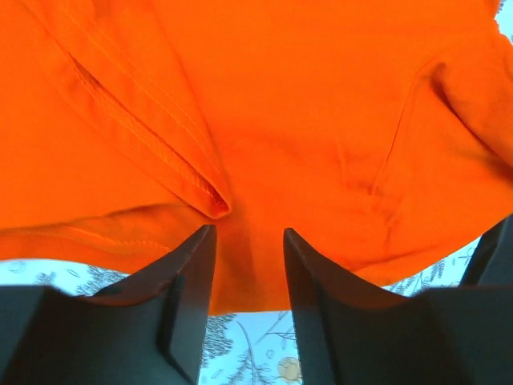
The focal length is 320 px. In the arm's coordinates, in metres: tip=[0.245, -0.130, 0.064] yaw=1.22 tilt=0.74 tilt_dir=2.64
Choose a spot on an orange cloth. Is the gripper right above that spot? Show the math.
Orange cloth: pixel (349, 123)
Spot straight below the gripper: (238, 214)
Gap right in the image ≈ 0.066 m
Gap up in the image ≈ 0.054 m
Image right, in the arm's axes = (cos(yaw), sin(yaw)) = (cos(1.22), sin(1.22)) = (0.344, 0.939)
Image up, in the arm's axes = (-sin(yaw), cos(yaw)) = (-0.939, 0.344)
Move = gap right × image right + gap up × image up = 0.066 × (0.344, 0.939) + 0.054 × (-0.939, 0.344) = (-0.028, 0.081) m
Goal = tip + move = (0.245, -0.130) + (-0.028, 0.081) = (0.217, -0.049) m
Distance to move = √((-0.028)² + 0.081²) = 0.086 m
Lined up (within 0.02 m)? 0.086 ≥ 0.02, so no
